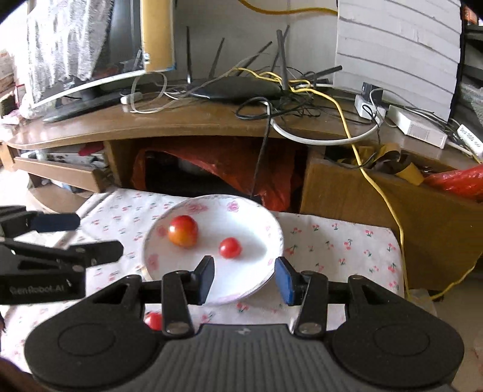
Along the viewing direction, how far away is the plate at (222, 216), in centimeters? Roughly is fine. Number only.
33
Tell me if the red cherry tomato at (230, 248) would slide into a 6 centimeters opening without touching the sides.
yes
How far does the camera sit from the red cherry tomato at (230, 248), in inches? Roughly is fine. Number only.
11
